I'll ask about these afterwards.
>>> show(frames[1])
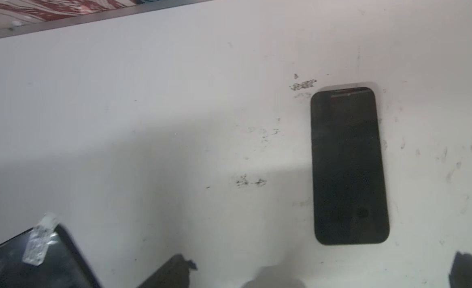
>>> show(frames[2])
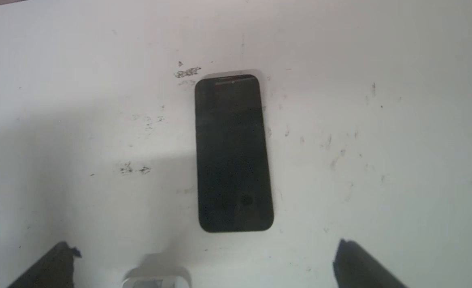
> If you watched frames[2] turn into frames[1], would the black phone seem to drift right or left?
right
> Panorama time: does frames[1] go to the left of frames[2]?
yes
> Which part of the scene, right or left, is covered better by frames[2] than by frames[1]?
right
